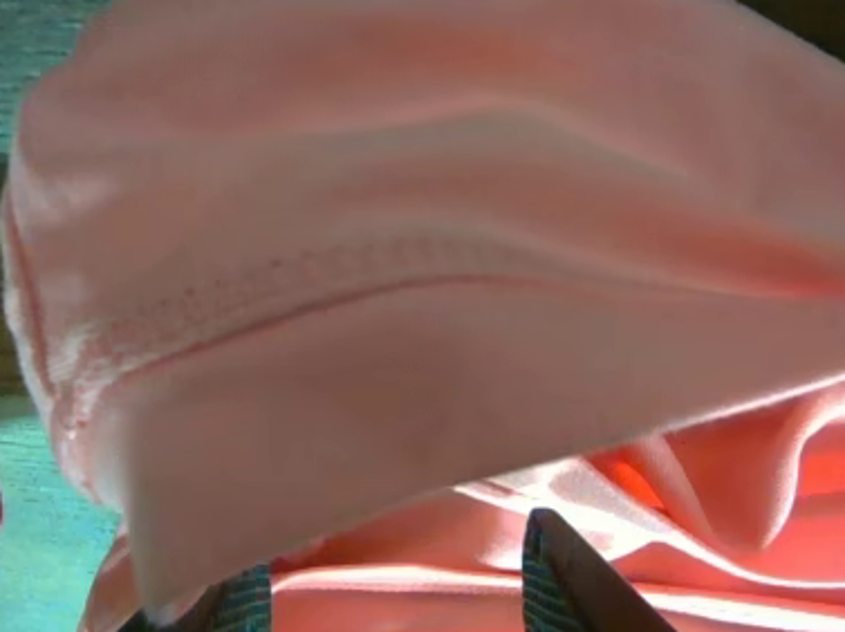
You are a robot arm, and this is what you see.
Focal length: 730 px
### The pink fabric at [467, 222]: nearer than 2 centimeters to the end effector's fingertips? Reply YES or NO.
NO

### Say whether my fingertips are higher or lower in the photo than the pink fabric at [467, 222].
lower

